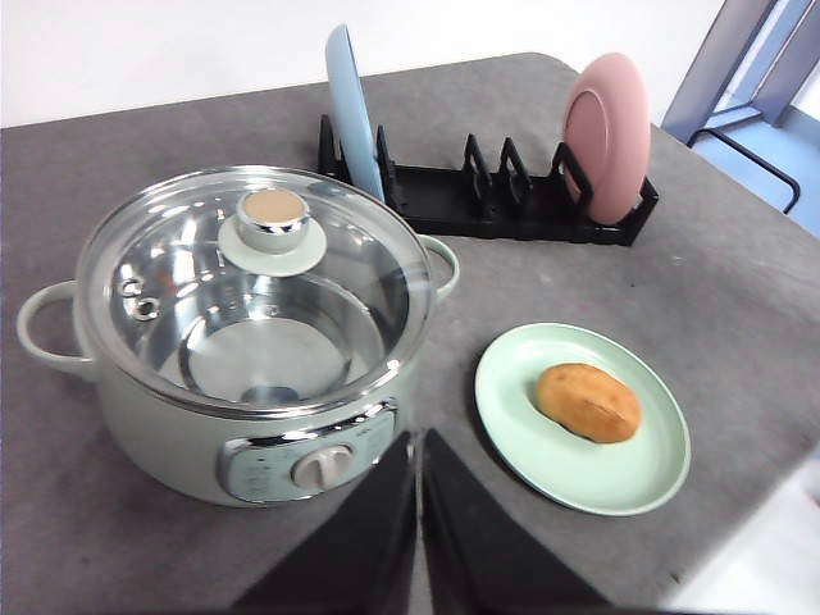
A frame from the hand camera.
[request] need width of the green plate seen at (564, 475)
[reply] 20.5 cm.
[request] Distance from camera: which is greater, the black rack seen at (513, 206) or the steamer seen at (168, 437)?
[reply] The black rack.
[request] Please identify which of the grey table seen at (718, 295) and the green plate seen at (564, 475) is nearest the camera.
[reply] The green plate.
[request] Say which is nearer to the lens: the pink plate seen at (609, 128) or the blue plate seen at (349, 108).
[reply] The blue plate.
